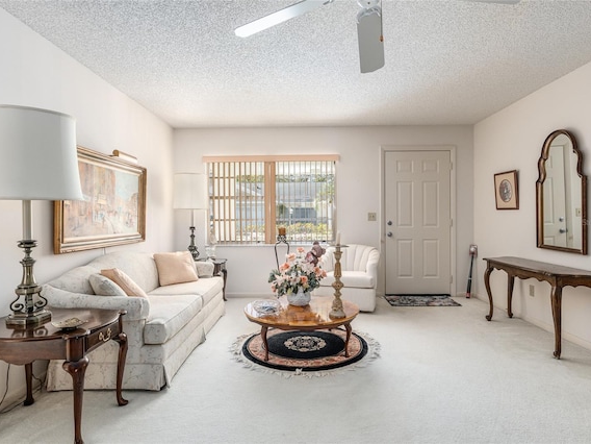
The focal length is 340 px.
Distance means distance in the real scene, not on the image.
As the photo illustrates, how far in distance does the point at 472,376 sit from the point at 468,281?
2.68 metres

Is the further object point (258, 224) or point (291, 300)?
point (258, 224)

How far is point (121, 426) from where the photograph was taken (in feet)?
6.28

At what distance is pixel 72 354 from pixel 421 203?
453 cm

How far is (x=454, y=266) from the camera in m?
5.00

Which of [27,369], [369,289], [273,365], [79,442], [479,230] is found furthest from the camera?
[479,230]

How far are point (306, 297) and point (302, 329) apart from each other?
51 cm

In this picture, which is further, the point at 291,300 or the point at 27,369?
the point at 291,300

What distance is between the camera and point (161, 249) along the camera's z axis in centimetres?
453

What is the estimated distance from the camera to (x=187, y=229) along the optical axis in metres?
5.02

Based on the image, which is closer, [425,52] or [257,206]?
[425,52]

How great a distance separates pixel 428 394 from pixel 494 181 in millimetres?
3183

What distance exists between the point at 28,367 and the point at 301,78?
3.07 meters

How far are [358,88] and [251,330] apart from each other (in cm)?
270

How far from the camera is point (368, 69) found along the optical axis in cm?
211

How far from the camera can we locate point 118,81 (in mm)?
3215

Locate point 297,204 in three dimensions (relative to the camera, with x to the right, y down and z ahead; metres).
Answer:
(0.02, -0.25, 5.04)

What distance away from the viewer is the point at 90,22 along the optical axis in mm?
2238

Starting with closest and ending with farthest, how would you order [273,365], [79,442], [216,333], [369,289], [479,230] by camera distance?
[79,442] → [273,365] → [216,333] → [369,289] → [479,230]

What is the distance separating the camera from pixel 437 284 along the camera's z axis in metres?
5.02

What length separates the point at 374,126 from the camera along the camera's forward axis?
16.4 feet

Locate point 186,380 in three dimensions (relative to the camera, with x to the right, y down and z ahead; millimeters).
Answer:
(-785, 1143, 2449)

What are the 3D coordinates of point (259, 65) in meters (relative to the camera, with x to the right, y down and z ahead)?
(-0.31, -1.34, 2.92)
